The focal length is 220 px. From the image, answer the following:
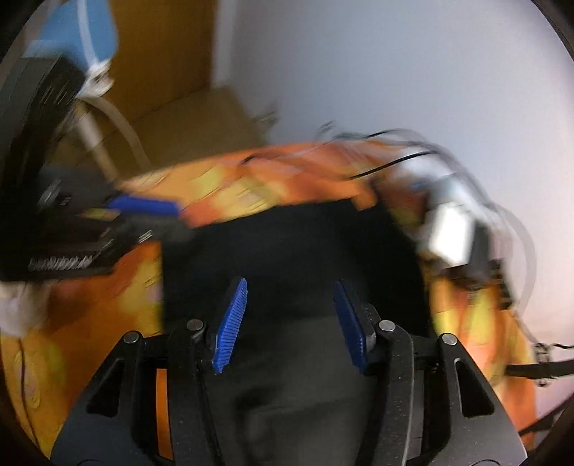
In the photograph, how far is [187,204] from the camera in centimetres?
17.2

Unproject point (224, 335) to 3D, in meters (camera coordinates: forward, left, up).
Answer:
(0.072, 0.023, -0.037)

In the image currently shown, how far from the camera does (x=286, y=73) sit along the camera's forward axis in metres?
0.505

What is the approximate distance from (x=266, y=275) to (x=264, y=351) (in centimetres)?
5.0

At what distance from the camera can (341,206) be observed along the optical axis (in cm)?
19.7

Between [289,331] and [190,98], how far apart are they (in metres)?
1.372

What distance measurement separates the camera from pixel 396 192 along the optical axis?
0.219 metres

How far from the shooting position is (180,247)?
14.8 centimetres

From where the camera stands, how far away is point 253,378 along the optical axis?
0.350 feet

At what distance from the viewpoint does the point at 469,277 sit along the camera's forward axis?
14.2 centimetres

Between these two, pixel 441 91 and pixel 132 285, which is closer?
pixel 132 285

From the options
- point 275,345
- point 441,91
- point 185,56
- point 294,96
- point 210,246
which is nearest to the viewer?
point 275,345

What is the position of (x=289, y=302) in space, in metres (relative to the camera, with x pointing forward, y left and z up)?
(0.138, -0.001, -0.044)

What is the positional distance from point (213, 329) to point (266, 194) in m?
0.138

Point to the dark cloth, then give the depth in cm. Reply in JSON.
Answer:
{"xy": [287, 244], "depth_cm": 16.3}

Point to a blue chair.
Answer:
(82, 39)

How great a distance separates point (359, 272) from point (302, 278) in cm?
4.6

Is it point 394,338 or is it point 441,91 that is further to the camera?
point 441,91

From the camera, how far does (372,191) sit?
216mm
